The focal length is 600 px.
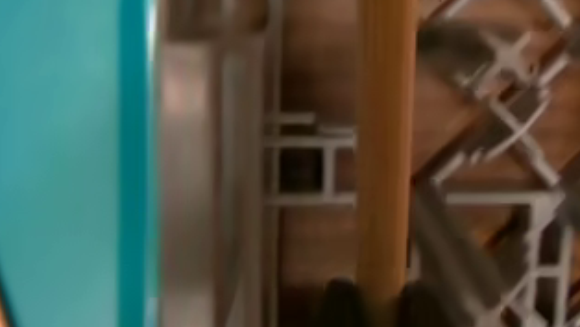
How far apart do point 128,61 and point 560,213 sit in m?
0.15

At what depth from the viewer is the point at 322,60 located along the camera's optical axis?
188 mm

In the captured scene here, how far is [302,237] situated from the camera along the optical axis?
208mm

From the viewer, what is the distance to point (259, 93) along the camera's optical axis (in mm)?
171

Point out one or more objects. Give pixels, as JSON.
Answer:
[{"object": "thin wooden chopstick", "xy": [383, 41]}]

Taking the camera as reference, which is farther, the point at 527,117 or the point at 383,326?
the point at 527,117

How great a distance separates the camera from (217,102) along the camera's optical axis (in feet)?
0.34

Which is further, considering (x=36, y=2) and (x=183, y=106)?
(x=36, y=2)

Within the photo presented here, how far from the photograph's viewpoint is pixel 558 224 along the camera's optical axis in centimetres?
19.5

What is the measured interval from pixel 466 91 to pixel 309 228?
70mm

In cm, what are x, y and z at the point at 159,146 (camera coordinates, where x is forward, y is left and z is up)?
(10.2, 2.1, 0.3)

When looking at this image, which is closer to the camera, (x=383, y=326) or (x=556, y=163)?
(x=383, y=326)

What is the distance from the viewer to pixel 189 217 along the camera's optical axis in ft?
0.35

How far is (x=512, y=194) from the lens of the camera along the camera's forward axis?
189mm

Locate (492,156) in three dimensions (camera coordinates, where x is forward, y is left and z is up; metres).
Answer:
(0.190, -0.066, 0.002)

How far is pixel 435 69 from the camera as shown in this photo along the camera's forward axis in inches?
7.40

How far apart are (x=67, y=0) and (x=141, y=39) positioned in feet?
0.08

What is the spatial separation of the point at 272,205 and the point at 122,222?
5.3cm
